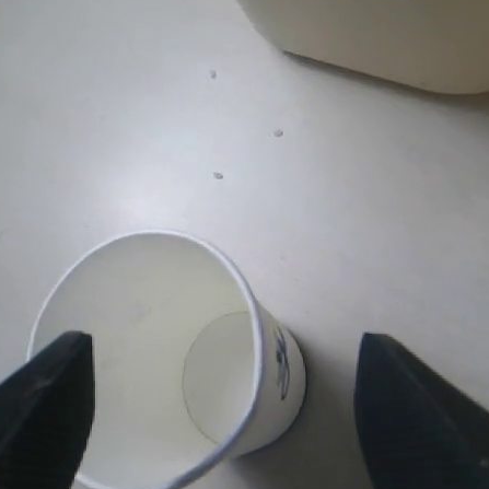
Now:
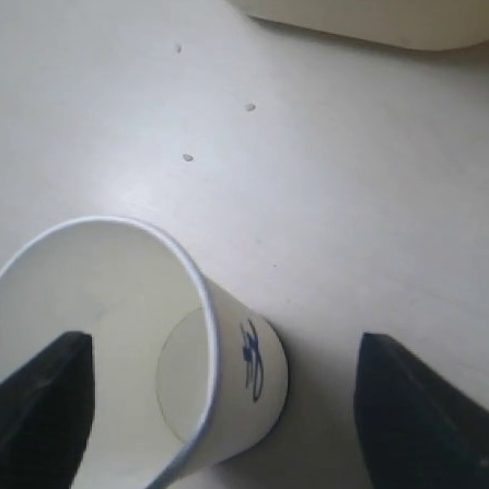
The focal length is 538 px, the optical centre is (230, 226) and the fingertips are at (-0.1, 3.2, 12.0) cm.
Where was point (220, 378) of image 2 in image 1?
[263, 376]
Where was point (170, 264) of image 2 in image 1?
[216, 274]
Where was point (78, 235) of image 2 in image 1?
[135, 246]
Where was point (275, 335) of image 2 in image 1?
[295, 343]
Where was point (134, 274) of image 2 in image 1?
[176, 281]
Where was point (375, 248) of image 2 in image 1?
[388, 268]
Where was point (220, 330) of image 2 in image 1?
[264, 335]
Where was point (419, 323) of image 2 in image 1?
[426, 338]
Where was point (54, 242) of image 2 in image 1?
[112, 251]
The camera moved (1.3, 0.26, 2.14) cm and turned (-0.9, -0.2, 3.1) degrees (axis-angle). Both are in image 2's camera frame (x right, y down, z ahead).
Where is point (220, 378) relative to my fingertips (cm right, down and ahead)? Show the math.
Match in image 1: (263, 376)
Lens distortion: small
Without the rotation = (263, 376) rotated by (0.9, 0.2, -3.1) degrees = (273, 365)
Disparity in x = 273 − 220 = 53 px
Pixels from centre = 273 − 230 = 43 px
Depth = (focal length × move right − pixels from centre × move ahead) / disparity = (538 × 1.3 − 43 × 2.14) / 53 = (699.4 − 92.02) / 53 = 607.38 / 53 = 11.5 cm
Right of the camera = (x − centre x) × depth / focal length = (220 − 230) × 11.5 / 538 = -0.2 cm
Down from the camera = (y − centre y) × depth / focal length = (378 − 226) × 11.5 / 538 = 3.2 cm
From the fingertips = (right, down, depth) − fingertips = (-0.2, 3.2, 11.5) − (-0.1, 3.2, 12.0) = (-0.1, 0.0, -0.5) cm
Between the fingers? yes
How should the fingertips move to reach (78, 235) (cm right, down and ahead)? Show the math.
Match in image 1: (135, 246)
Lens distortion: small
Without the rotation = (135, 246) rotated by (0.9, 0.2, -3.1) degrees = (138, 243)
Disparity in x = 138 − 78 = 60 px
Pixels from centre = 138 − 230 = -92 px
Depth = (focal length × move right − pixels from centre × move ahead) / disparity = (538 × 1.3 − (-92) × 2.14) / 60 = (699.4 − (-196.88)) / 60 = 896.28 / 60 = 14.9 cm
Right of the camera = (x − centre x) × depth / focal length = (78 − 230) × 14.9 / 538 = -4.2 cm
Down from the camera = (y − centre y) × depth / focal length = (235 − 226) × 14.9 / 538 = 0.2 cm
From the fingertips = (right, down, depth) − fingertips = (-4.2, 0.2, 14.9) − (-0.1, 3.2, 12.0) = (-4.1, -3.0, 2.9) cm
Between the fingers? no
